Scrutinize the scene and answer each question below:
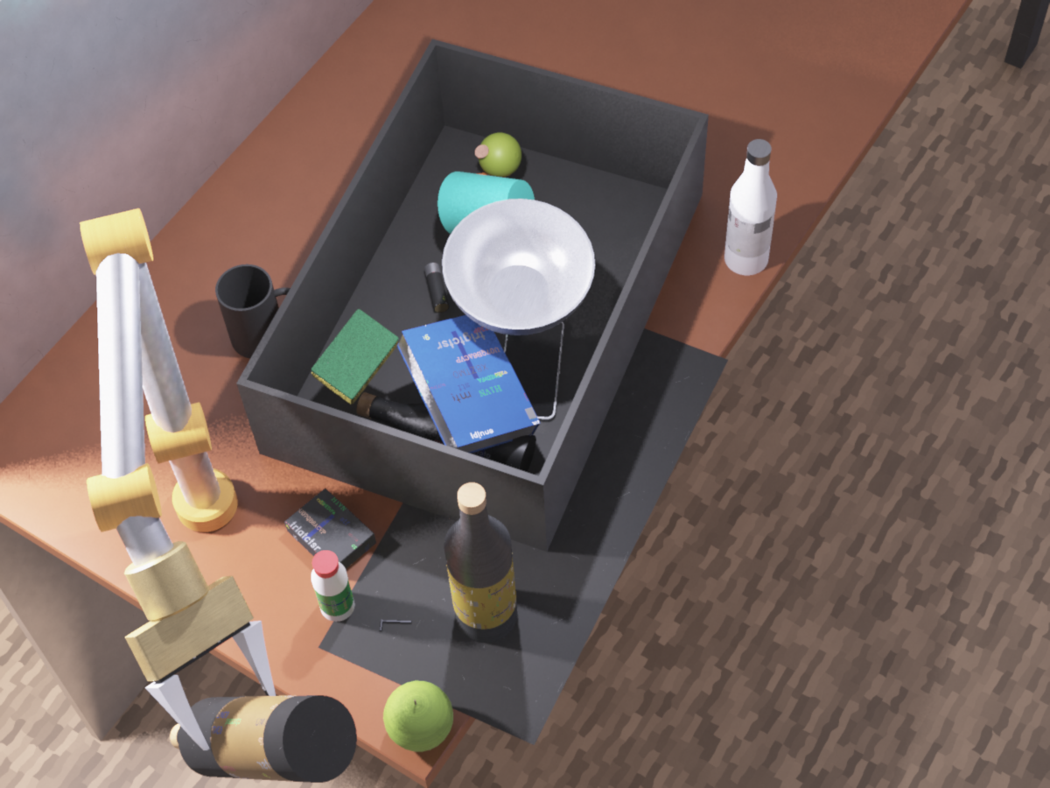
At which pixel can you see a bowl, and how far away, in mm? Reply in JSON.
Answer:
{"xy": [518, 266], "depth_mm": 2293}

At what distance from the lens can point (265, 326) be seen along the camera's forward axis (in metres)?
2.31

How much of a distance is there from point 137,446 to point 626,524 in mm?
644

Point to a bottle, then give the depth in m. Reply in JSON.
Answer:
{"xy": [270, 738], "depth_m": 1.795}

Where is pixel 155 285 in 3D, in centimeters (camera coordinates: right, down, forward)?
(-51.0, -14.9, 243.4)

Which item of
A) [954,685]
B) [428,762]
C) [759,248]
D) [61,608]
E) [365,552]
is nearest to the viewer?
[428,762]

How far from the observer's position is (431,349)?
220.5 centimetres

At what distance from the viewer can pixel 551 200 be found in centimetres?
248.4

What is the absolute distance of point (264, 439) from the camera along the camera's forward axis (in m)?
2.24

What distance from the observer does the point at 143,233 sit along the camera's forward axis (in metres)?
1.90

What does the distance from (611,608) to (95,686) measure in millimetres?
904

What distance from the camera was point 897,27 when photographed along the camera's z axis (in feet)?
8.66

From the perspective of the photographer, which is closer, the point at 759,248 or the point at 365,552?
the point at 365,552

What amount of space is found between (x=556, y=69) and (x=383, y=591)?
0.88 m

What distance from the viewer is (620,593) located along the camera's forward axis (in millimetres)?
3180

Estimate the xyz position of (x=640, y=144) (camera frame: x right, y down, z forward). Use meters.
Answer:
(0.160, -0.343, 2.431)

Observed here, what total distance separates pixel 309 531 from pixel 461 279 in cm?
37.3

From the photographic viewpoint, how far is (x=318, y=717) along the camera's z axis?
180.5cm

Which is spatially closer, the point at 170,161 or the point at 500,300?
the point at 500,300
